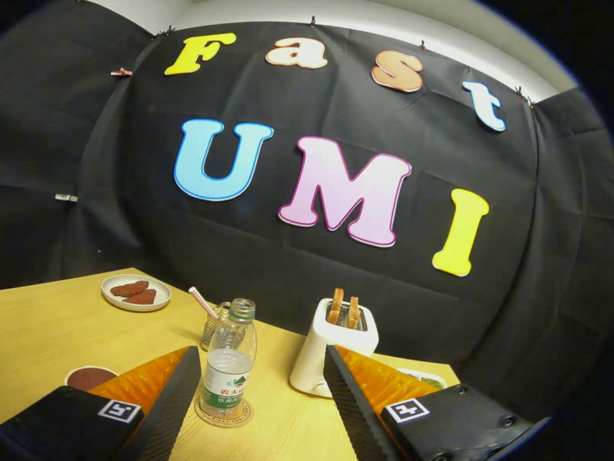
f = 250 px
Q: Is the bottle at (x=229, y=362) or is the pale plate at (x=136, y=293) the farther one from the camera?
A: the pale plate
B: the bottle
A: A
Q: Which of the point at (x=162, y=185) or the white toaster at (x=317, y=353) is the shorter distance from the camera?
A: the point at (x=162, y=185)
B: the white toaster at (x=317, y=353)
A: B
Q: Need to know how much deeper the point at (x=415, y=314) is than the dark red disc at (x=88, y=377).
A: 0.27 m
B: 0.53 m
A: B
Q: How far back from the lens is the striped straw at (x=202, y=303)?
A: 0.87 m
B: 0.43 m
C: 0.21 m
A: B
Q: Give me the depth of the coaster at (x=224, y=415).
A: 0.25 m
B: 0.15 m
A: A
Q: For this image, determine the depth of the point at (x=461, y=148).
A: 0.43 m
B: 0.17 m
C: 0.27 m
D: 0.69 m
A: D
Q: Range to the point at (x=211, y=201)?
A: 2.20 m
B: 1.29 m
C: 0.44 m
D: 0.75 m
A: D
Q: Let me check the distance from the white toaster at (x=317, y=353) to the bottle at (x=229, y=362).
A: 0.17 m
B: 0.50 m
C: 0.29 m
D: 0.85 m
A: A
